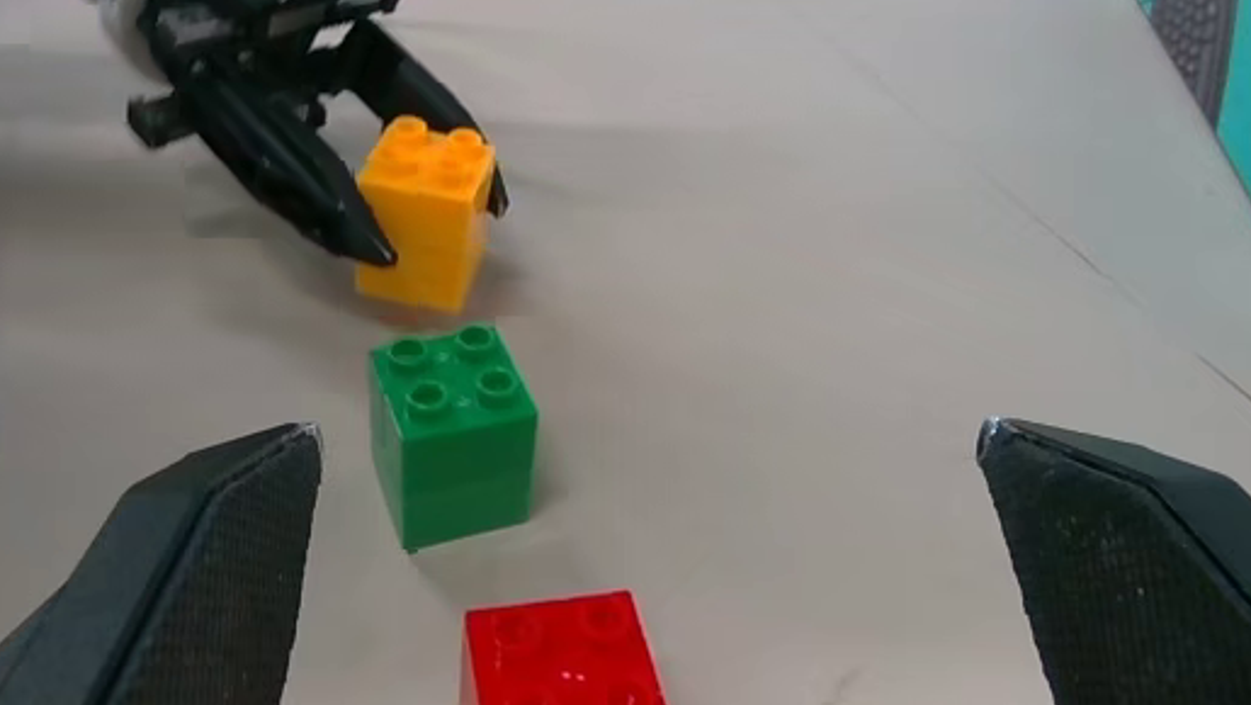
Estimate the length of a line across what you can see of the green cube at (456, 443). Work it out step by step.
Actual span ≈ 4.5 cm
Endpoints: (429, 339), (480, 530)
Span in pixels = √((480 − 429)² + (530 − 339)²) = 198 px
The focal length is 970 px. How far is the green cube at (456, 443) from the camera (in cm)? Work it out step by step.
Distance = focal length × actual span ÷ span in pixels = 970 × 4.5 ÷ 198 = 22.0 cm
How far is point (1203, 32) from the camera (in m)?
0.458
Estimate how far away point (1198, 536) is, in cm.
7.0
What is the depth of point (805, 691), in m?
0.201
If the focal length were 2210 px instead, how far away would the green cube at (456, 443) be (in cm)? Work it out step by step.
Distance = focal length × actual span ÷ span in pixels = 2210 × 4.5 ÷ 198 = 50.2 cm
